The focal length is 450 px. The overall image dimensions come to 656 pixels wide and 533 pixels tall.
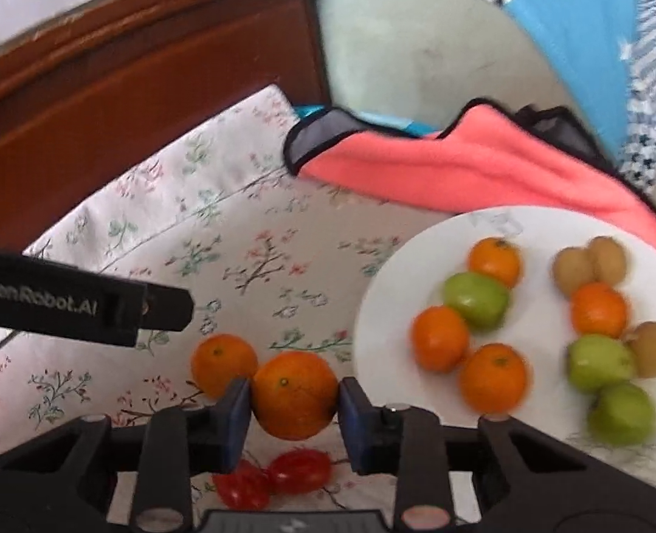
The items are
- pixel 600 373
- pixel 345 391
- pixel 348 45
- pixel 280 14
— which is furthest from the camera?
pixel 348 45

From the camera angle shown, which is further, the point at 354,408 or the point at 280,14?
the point at 280,14

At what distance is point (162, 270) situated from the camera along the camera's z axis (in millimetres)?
297

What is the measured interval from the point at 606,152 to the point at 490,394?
0.256 m

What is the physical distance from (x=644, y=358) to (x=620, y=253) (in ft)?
0.228

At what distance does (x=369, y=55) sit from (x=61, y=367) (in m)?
0.394

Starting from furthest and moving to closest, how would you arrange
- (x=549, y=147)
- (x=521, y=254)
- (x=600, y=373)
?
(x=549, y=147)
(x=521, y=254)
(x=600, y=373)

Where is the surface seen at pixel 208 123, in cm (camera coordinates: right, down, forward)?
(-10.4, -12.8, 37.8)

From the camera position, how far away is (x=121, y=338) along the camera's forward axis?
0.416ft

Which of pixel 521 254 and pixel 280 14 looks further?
pixel 280 14

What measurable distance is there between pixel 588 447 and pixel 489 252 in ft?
0.366

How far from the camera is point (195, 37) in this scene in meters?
0.343

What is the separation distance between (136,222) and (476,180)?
25.7 cm

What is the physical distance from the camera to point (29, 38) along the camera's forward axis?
0.773 feet

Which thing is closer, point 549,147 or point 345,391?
point 345,391

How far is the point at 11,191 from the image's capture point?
0.283m

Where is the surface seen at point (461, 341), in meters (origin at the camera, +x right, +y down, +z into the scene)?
(0.060, 0.033, 0.193)

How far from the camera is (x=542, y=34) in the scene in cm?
28.1

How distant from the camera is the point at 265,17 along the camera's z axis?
0.385 m

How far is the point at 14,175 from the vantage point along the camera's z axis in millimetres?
280

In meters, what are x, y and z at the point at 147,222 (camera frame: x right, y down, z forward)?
(-0.143, -0.036, 0.339)

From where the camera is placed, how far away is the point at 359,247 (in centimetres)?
29.0

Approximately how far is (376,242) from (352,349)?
9.7 cm
